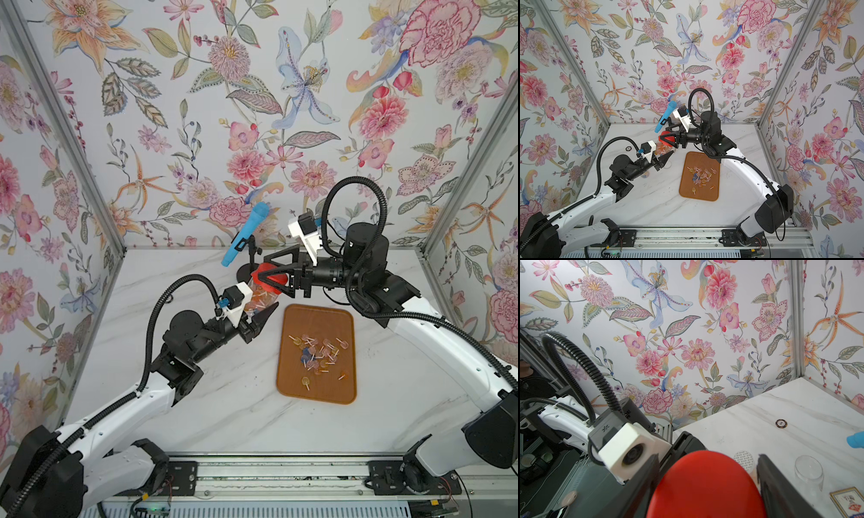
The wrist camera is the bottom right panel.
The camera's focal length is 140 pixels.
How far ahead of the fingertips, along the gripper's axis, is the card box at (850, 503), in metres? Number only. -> 0.119
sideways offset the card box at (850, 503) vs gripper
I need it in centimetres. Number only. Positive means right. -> 32.0
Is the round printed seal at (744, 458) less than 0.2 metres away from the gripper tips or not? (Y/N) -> N
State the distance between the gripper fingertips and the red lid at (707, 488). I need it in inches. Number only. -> 0.6
